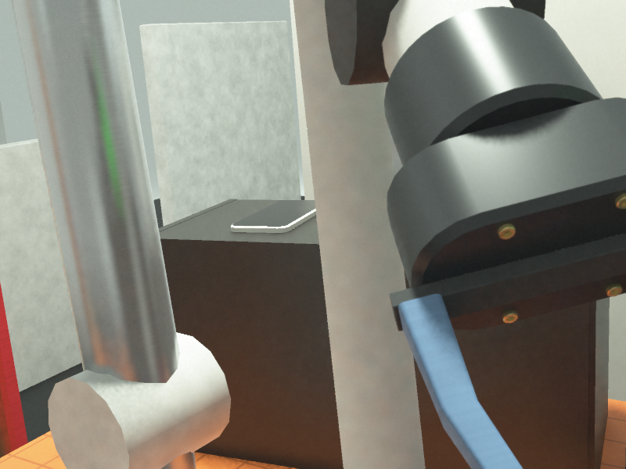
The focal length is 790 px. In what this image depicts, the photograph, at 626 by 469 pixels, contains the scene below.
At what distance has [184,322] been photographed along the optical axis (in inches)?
34.80

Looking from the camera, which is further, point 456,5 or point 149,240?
point 149,240

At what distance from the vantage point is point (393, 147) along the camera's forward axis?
2.811 ft

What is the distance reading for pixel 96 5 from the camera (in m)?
0.574

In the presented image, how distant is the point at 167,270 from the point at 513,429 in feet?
1.317

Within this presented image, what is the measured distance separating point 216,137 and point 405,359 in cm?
248.3

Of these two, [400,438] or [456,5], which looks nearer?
[456,5]

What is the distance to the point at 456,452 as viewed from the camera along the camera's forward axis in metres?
0.788

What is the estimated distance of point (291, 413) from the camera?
2.809 ft

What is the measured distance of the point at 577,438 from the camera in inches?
28.93

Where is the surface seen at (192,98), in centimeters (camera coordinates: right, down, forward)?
(-42.8, -48.4, 280.7)

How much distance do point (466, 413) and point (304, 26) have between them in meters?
0.371

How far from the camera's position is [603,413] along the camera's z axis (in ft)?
2.809

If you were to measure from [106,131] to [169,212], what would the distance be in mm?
2212

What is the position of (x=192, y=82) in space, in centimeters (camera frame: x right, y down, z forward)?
(-42.7, -54.1, 280.1)

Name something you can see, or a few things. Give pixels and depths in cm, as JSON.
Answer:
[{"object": "phone", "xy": [277, 217], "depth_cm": 89.3}]

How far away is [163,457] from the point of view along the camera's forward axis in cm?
62.1

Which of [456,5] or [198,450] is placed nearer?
[456,5]
